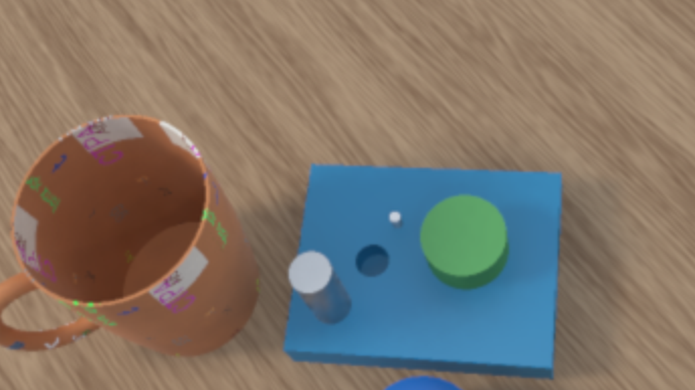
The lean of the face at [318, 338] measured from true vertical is 90 deg.
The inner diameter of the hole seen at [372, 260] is 1.7cm.
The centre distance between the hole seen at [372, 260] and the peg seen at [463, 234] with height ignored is 4.8cm.
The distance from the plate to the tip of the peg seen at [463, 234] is 2.1cm.
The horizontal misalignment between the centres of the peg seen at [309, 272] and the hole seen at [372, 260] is 3.0cm.
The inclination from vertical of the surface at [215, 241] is 1 deg.
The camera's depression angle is 64 deg.
